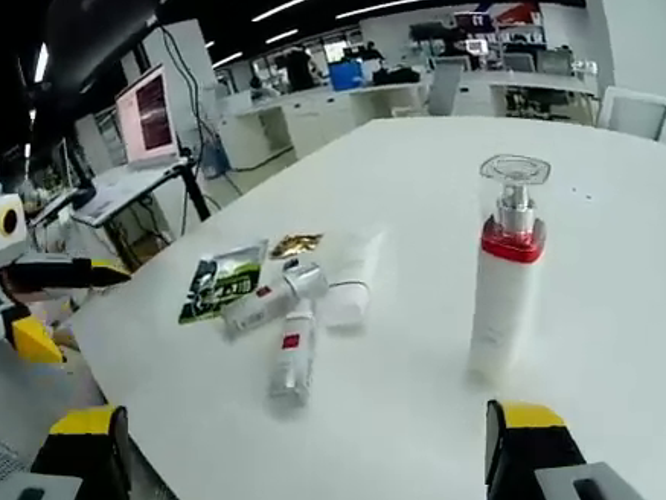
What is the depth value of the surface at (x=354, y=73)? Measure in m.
Approximately 2.59 metres
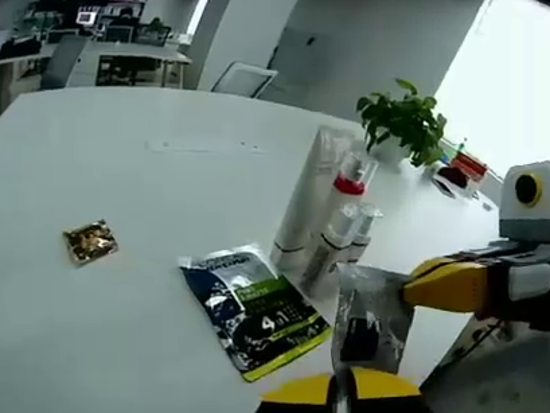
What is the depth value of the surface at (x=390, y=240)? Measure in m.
Approximately 0.52 metres
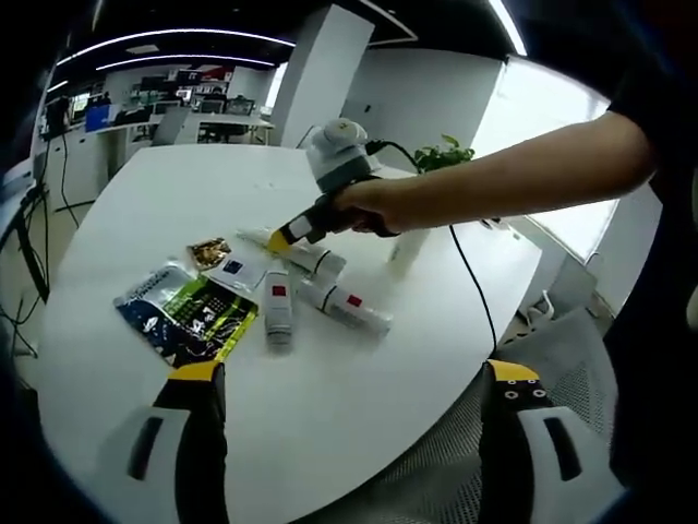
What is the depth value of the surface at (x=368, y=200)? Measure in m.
Approximately 0.24 metres
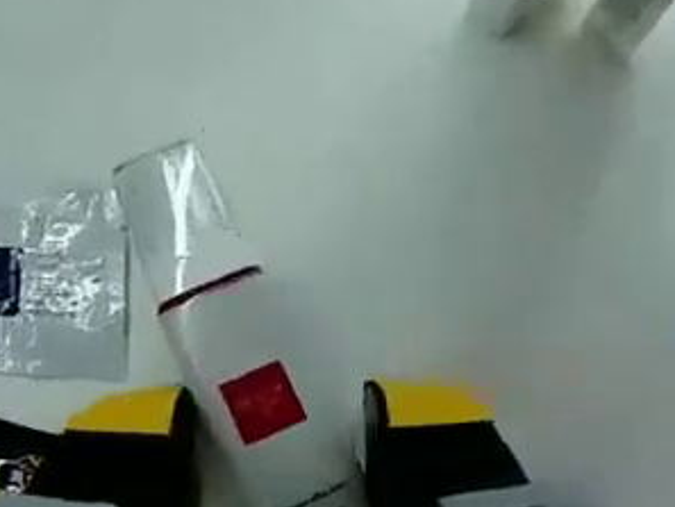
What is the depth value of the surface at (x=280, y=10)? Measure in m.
Approximately 0.17 metres
